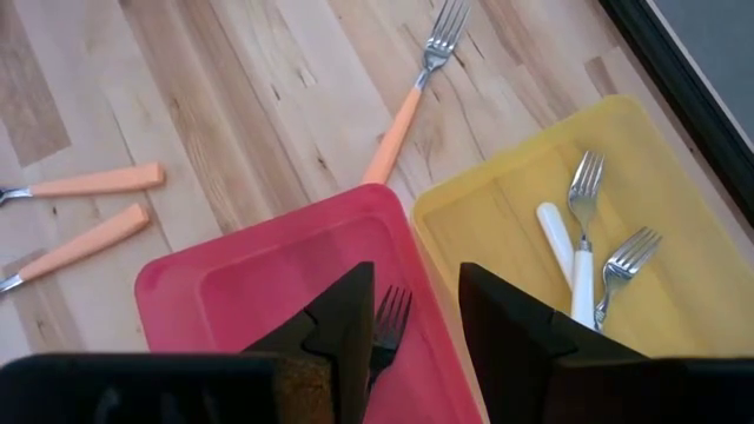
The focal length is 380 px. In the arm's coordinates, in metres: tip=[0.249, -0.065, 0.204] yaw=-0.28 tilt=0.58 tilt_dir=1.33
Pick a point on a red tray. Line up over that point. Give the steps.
Red tray: pixel (236, 283)
Going straight down, the gripper lands at: (399, 291)
Gap right in the image ≈ -0.133 m
Gap up in the image ≈ 0.006 m
Image right, in the arm's axes = (cos(yaw), sin(yaw)) = (cos(-0.28), sin(-0.28)) = (0.961, -0.276)
Image up, in the arm's axes = (-sin(yaw), cos(yaw)) = (0.276, 0.961)
Move = gap right × image right + gap up × image up = -0.133 × (0.961, -0.276) + 0.006 × (0.276, 0.961) = (-0.126, 0.042) m
Goal = tip + move = (0.249, -0.065) + (-0.126, 0.042) = (0.123, -0.023) m
Distance to move = √((-0.126)² + 0.042²) = 0.133 m
Lined up before the move (within 0.02 m)? 0.133 ≥ 0.02, so no
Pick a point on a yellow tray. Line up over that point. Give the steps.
Yellow tray: pixel (672, 189)
Going straight down, the gripper lands at: (399, 291)
Gap right in the image ≈ 0.229 m
Gap up in the image ≈ 0.084 m
Image right, in the arm's axes = (cos(yaw), sin(yaw)) = (cos(-0.28), sin(-0.28)) = (0.961, -0.276)
Image up, in the arm's axes = (-sin(yaw), cos(yaw)) = (0.276, 0.961)
Move = gap right × image right + gap up × image up = 0.229 × (0.961, -0.276) + 0.084 × (0.276, 0.961) = (0.243, 0.018) m
Goal = tip + move = (0.249, -0.065) + (0.243, 0.018) = (0.492, -0.047) m
Distance to move = √(0.243² + 0.018²) = 0.244 m
Lined up before the move (within 0.02 m)? 0.244 ≥ 0.02, so no
